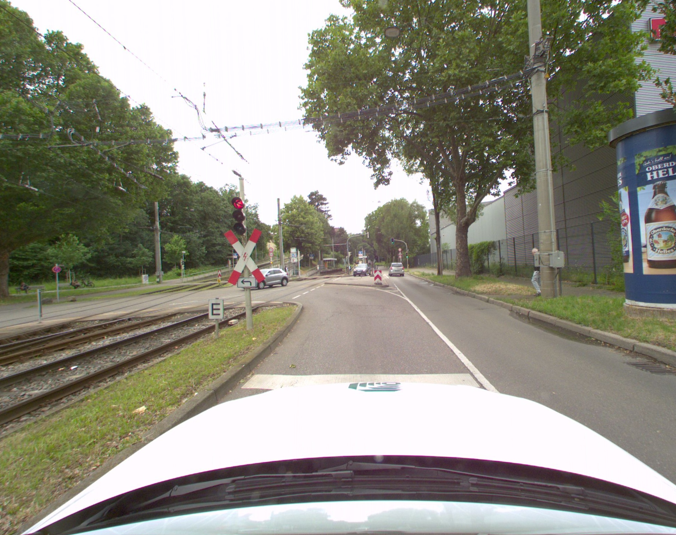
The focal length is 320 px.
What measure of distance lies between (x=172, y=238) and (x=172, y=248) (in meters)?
1.85

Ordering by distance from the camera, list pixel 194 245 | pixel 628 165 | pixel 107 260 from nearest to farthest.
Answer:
1. pixel 628 165
2. pixel 107 260
3. pixel 194 245

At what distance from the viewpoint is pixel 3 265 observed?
27.9m

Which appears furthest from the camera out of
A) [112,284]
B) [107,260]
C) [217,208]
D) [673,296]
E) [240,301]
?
[217,208]

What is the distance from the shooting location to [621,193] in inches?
254

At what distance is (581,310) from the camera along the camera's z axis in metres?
7.27

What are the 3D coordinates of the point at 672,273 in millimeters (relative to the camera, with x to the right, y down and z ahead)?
(6704, 118, 5745)

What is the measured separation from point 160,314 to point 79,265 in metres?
48.6

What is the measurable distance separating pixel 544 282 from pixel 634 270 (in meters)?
3.63

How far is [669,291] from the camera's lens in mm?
5777

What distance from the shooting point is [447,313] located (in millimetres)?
9354

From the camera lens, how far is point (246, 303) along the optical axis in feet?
48.0

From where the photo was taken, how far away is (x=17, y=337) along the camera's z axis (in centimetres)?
1042

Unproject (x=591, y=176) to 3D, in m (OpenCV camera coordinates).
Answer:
(13.73, -4.85, 15.85)

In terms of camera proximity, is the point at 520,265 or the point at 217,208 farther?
the point at 217,208

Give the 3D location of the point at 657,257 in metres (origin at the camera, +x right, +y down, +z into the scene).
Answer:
(6.52, -0.19, 5.88)

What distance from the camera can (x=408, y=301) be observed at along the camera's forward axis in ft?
41.8

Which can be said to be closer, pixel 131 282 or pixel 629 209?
pixel 629 209

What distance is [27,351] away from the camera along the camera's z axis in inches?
310

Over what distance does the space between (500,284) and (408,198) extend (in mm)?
62252

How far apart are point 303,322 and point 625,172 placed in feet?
27.1

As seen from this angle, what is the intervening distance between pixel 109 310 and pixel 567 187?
25542 mm

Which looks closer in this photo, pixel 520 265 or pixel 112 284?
pixel 520 265
